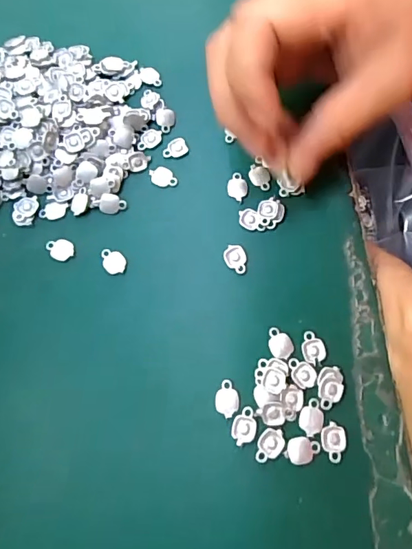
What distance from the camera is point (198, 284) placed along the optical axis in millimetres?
223

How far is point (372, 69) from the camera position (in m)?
0.176

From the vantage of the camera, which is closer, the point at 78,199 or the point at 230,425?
the point at 230,425

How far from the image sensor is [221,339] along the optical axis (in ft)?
0.715

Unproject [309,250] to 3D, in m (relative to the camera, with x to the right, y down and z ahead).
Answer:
(0.048, -0.012, 0.221)

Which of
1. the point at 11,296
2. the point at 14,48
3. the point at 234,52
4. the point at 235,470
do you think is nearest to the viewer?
the point at 234,52

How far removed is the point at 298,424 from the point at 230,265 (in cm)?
7.2

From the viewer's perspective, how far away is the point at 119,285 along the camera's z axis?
0.742ft

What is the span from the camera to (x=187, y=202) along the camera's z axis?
0.232 metres

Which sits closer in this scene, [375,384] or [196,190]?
[375,384]

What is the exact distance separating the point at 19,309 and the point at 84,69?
0.415ft

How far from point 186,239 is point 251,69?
92mm

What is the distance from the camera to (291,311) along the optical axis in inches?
8.56

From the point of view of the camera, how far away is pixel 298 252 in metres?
0.222

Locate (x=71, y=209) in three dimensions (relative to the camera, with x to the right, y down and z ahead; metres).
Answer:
(-0.066, -0.033, 0.234)

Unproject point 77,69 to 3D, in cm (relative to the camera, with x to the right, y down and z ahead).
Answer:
(-6.9, -11.0, 24.2)

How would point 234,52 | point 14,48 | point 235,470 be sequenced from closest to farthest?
point 234,52 → point 235,470 → point 14,48

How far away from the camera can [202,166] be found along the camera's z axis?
0.235 metres

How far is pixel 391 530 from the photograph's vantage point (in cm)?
19.8

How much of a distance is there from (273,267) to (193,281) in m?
0.037

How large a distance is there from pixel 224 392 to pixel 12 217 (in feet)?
0.423

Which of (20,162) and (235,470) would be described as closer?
(235,470)

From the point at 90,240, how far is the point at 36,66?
101mm
